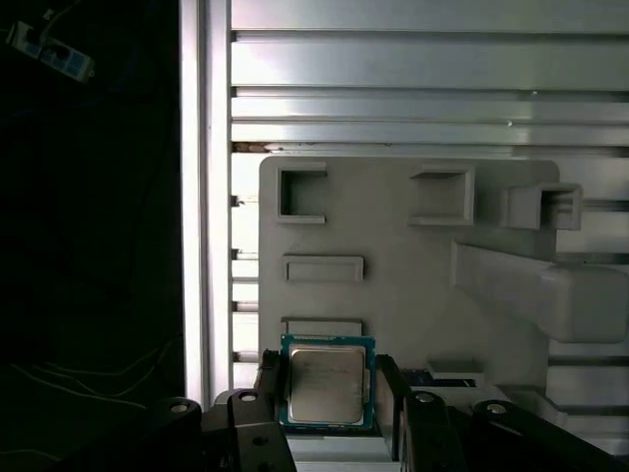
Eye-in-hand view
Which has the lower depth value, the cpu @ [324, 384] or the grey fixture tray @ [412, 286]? the cpu
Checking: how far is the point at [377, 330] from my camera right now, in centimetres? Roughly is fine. 29 centimeters
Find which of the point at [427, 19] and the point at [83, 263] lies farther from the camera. the point at [83, 263]
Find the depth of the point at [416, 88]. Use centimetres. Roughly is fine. 29 centimeters
